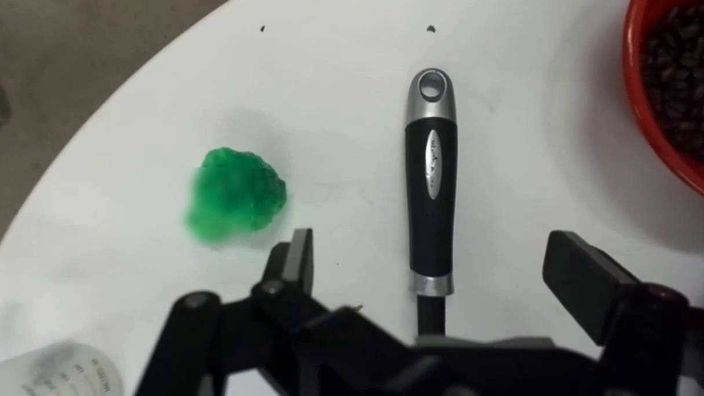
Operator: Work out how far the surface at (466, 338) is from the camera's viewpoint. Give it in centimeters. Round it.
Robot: Estimated at 26 centimeters.
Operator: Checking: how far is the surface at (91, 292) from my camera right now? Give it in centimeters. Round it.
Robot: Roughly 28 centimeters.
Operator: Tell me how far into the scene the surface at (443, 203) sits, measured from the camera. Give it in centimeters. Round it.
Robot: It's 23 centimeters away.
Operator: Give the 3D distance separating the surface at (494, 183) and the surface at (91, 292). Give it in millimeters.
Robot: Roughly 266 millimeters.
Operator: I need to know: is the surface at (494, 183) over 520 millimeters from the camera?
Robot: No.
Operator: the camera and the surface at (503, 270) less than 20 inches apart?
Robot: Yes.
